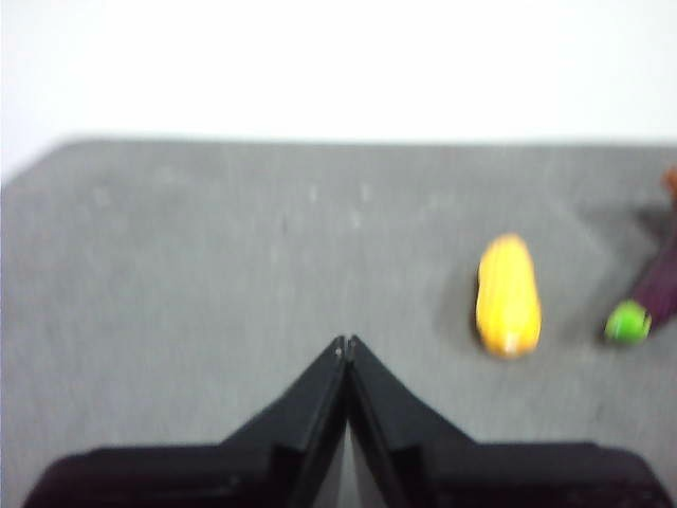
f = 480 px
Centering the tool tip on the eggplant at (x=650, y=302) calls for a sideways translation of 21.8 centimetres right.
The separation between the fingertips and the corn cob at (x=507, y=295) measures 24.0 centimetres.
The remaining forward travel before the fingers are even with the eggplant at (x=650, y=302) is 19.8 centimetres.
